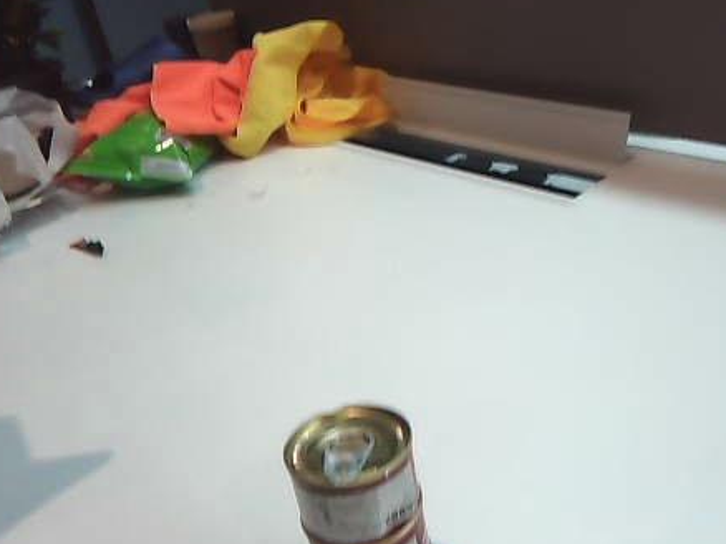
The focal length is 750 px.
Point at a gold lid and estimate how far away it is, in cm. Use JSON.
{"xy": [352, 446], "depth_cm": 32.0}
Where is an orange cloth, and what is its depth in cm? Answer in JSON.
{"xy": [198, 95], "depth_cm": 92.5}
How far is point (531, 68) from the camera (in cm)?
84.1
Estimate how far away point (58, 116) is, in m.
0.86
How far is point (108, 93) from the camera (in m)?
0.97
